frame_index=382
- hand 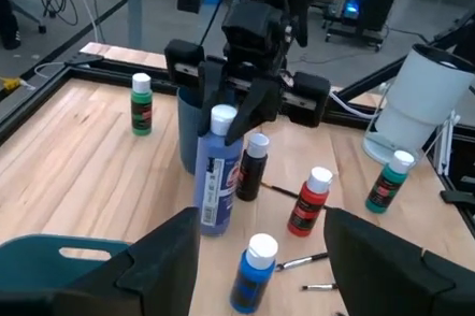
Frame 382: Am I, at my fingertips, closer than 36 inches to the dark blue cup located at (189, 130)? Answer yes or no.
Yes.
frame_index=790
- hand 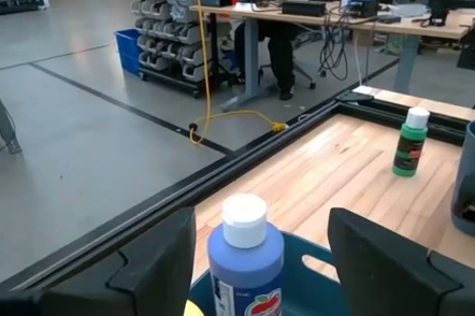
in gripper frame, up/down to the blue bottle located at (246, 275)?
Down: 3.0 inches.
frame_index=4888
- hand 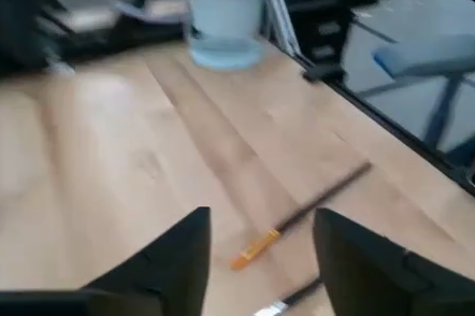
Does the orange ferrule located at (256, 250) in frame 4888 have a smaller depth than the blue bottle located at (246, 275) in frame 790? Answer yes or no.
No.
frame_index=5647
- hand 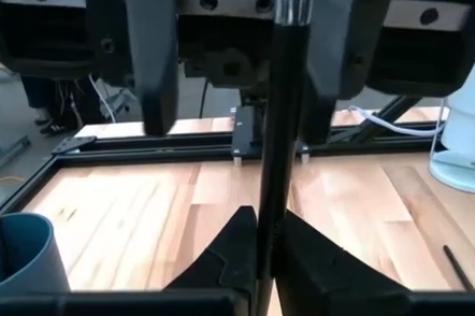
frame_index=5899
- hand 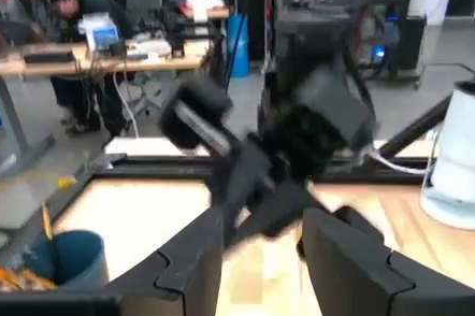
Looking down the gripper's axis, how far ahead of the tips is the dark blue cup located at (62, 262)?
About 8.0 inches.
